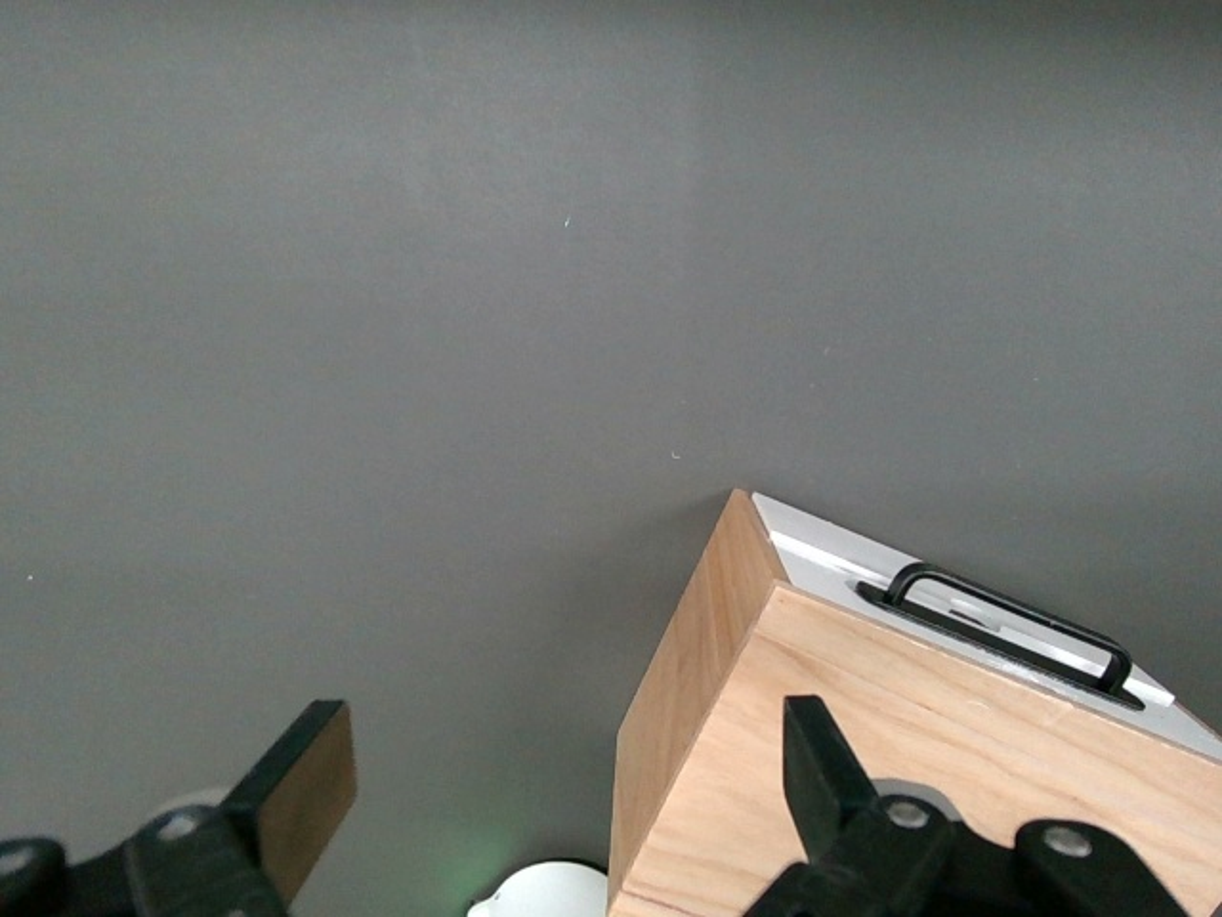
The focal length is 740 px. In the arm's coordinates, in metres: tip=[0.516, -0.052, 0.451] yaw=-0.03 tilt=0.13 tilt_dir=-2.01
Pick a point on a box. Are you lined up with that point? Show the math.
Box: at (898, 767)
Spot straight below the gripper: (633, 427)
Error right in the image ≈ 0.161 m
Error up in the image ≈ -0.174 m
Image right, in the arm's axes = (cos(yaw), sin(yaw)) = (cos(-0.03), sin(-0.03)) = (1.000, -0.030)
Image up, in the arm's axes = (-sin(yaw), cos(yaw)) = (0.030, 1.000)
Move = error right × image right + error up × image up = 0.161 × (1.000, -0.030) + (-0.174) × (0.030, 1.000) = (0.156, -0.179) m
New position = tip + move = (0.516, -0.052) + (0.156, -0.179) = (0.672, -0.231) m
Distance to move = √(0.156² + (-0.179)²) = 0.237 m
Lined up (within 0.02 m)? 0.237 ≥ 0.02, so no
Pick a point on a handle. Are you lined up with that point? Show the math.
Handle: at (1020, 606)
Spot straight below the gripper: (633, 427)
Error right in the image ≈ 0.263 m
Error up in the image ≈ -0.106 m
Image right, in the arm's axes = (cos(yaw), sin(yaw)) = (cos(-0.03), sin(-0.03)) = (1.000, -0.030)
Image up, in the arm's axes = (-sin(yaw), cos(yaw)) = (0.030, 1.000)
Move = error right × image right + error up × image up = 0.263 × (1.000, -0.030) + (-0.106) × (0.030, 1.000) = (0.260, -0.114) m
New position = tip + move = (0.516, -0.052) + (0.260, -0.114) = (0.776, -0.166) m
Distance to move = √(0.260² + (-0.114)²) = 0.284 m
Lined up (within 0.02 m)? 0.284 ≥ 0.02, so no
